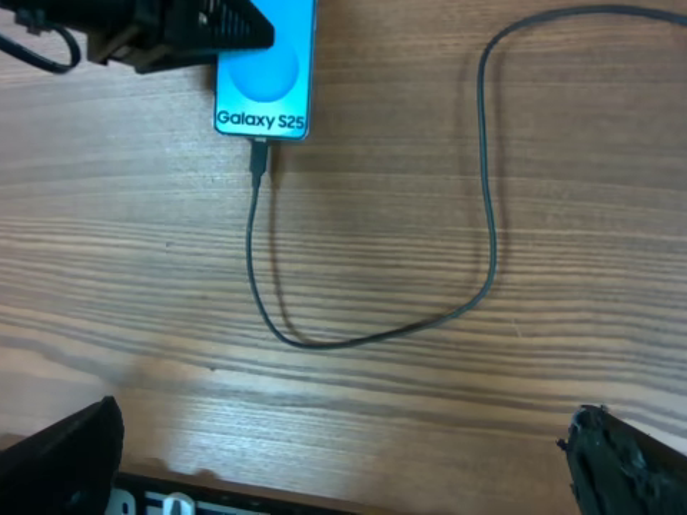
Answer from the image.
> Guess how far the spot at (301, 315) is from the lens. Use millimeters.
Close to 366 mm.
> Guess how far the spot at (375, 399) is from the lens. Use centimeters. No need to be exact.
Roughly 36 cm from the viewpoint.
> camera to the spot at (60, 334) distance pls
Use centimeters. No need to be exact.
I'd say 43 cm.
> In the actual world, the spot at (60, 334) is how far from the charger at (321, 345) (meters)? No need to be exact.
Close to 0.25 m.
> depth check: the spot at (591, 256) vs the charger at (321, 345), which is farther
The charger at (321, 345), I'd say.
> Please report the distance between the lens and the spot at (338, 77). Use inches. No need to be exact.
Somewhere near 13 in.
